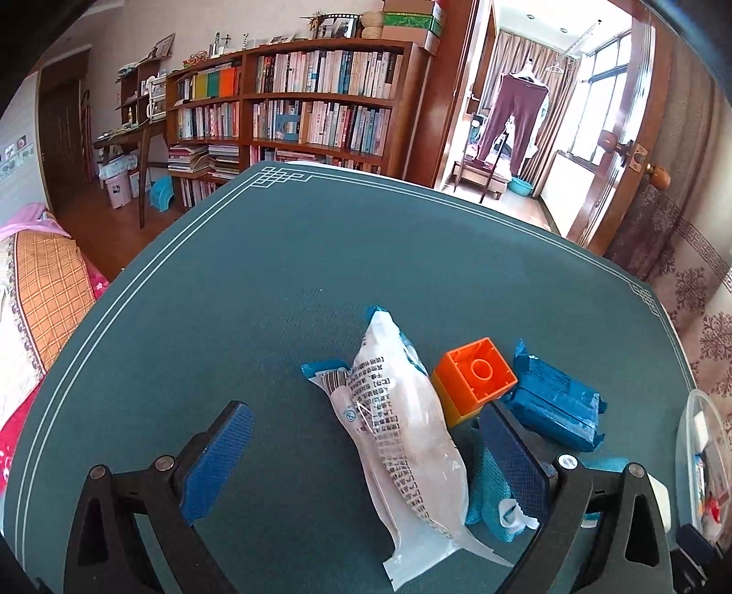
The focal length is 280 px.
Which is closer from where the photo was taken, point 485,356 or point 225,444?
point 225,444

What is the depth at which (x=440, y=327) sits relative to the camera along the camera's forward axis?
0.207m

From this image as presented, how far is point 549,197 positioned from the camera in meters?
2.885

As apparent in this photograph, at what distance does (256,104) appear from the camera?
100.1cm

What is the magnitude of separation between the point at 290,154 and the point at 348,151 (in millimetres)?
312

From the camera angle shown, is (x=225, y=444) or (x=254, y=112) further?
(x=254, y=112)

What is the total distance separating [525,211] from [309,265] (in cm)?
337.6

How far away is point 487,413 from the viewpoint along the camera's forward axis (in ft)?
0.332

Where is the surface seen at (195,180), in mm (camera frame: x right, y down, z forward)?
(-1141, -934, 1436)

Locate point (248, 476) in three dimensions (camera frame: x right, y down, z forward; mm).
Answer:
(-62, 81, 121)

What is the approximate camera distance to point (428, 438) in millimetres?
108

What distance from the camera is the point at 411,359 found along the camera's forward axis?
0.416 ft

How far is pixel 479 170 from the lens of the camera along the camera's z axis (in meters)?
2.498

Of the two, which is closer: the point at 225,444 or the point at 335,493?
the point at 225,444

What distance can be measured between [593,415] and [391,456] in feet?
0.509

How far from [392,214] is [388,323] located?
0.715ft

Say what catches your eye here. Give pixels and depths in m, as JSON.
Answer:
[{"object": "white plastic packet", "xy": [398, 439], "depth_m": 0.108}, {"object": "green bench", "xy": [320, 274], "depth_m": 0.227}, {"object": "orange block", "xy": [474, 379], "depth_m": 0.135}, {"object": "teal cloth", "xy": [490, 485], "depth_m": 0.110}]

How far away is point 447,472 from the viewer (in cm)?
9.7
